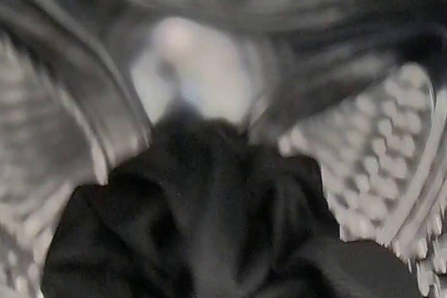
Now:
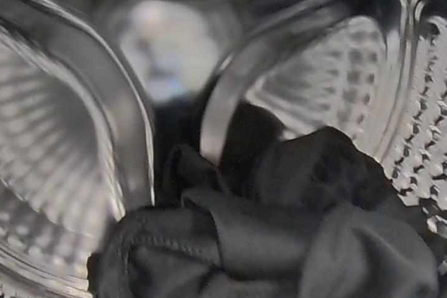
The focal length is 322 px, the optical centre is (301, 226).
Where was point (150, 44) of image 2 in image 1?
[175, 69]
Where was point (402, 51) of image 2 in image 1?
out of view
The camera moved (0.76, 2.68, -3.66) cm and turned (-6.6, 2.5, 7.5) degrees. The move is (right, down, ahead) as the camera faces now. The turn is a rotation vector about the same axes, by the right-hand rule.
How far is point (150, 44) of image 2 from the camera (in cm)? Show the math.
Match in image 1: (175, 69)
Lens distortion: too large to triangulate
Depth by eye: about 19.3 cm
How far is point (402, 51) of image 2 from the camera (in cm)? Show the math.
Match in image 1: out of view, so can't triangulate
Depth by eye: about 31.9 cm
